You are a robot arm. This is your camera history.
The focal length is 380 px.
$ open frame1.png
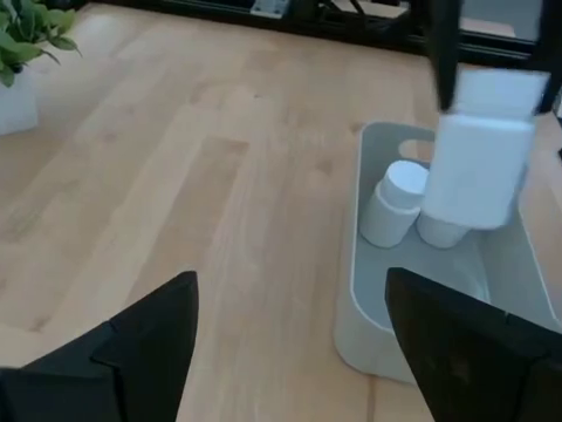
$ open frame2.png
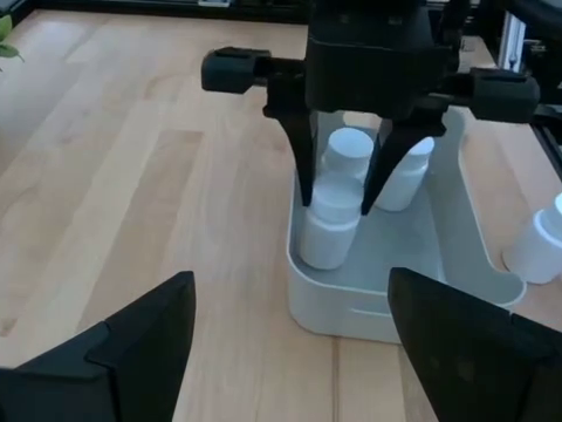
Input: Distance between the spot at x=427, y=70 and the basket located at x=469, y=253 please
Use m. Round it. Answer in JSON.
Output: {"result_m": 0.18}
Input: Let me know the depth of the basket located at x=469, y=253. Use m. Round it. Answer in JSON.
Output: {"result_m": 0.28}
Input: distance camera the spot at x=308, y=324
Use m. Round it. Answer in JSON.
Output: {"result_m": 0.27}
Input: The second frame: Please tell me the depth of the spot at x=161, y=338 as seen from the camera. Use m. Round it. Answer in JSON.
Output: {"result_m": 0.08}
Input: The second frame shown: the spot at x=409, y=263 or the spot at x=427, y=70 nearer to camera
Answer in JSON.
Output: {"result": "spot at x=427, y=70"}
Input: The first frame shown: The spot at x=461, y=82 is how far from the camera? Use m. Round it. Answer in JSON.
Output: {"result_m": 0.18}
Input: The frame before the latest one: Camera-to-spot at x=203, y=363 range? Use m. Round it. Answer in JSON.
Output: {"result_m": 0.26}
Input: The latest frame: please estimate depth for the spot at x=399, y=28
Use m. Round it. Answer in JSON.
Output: {"result_m": 0.16}
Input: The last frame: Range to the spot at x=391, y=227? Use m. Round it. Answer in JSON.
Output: {"result_m": 0.34}
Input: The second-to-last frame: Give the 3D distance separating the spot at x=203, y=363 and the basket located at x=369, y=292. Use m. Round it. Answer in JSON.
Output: {"result_m": 0.14}
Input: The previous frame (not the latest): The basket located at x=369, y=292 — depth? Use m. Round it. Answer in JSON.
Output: {"result_m": 0.31}
